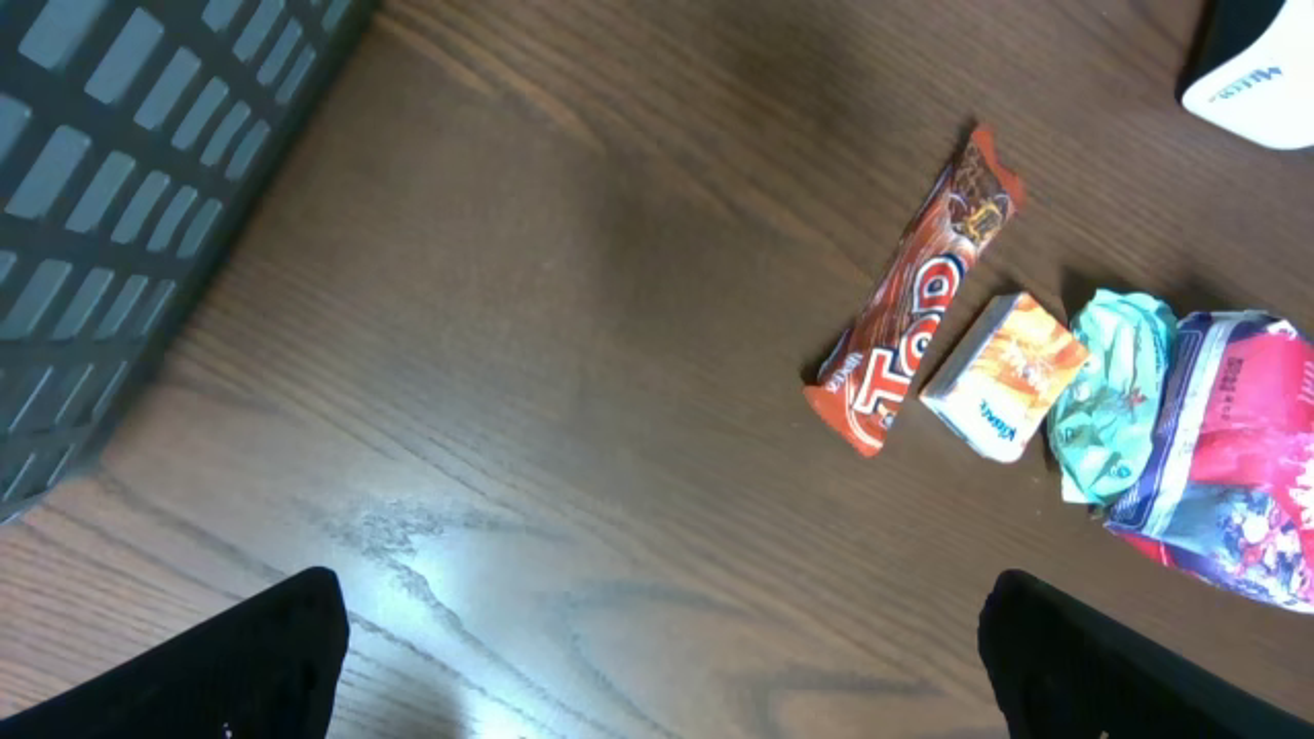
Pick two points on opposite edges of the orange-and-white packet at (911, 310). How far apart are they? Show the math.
Physical size ~ 17.1 cm
Edge pixels: (836, 429), (1002, 169)
Size in pixels = sqrt((1002 - 836)**2 + (429 - 169)**2) = 308 px
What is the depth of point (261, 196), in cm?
31.2
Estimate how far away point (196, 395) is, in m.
0.308
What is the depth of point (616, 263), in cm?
33.7
